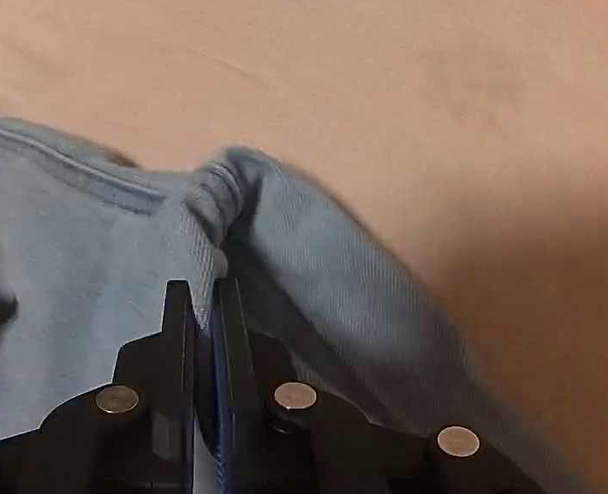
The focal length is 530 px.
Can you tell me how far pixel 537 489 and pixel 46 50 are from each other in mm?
238

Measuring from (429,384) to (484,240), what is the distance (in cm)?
4.0

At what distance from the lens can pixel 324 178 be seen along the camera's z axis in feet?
0.506

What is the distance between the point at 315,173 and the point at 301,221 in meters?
0.022

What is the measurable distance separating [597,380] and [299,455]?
0.083 metres

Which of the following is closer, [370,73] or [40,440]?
[40,440]

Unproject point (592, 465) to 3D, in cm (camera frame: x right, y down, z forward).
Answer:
(7.2, 5.6, 11.2)

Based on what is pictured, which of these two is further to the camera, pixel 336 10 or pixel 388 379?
pixel 336 10

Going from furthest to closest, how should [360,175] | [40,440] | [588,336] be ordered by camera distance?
[360,175] > [588,336] > [40,440]

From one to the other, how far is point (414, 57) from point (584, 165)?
2.41 inches

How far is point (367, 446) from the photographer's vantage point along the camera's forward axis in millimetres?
75

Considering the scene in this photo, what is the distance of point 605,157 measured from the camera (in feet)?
0.430

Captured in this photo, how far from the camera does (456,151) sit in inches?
5.71

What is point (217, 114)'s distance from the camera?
17.2 centimetres

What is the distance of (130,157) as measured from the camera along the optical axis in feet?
0.580

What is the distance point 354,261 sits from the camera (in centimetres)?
13.3

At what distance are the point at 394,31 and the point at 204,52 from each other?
68mm

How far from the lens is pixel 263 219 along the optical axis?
0.141 meters

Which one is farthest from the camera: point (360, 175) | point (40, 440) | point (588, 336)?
point (360, 175)

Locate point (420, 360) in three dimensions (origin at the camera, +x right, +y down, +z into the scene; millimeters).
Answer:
(28, 27, 125)

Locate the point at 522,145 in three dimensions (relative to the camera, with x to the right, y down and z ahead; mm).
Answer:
(61, -25, 139)

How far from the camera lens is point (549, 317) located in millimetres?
126

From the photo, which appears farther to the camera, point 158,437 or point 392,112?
point 392,112
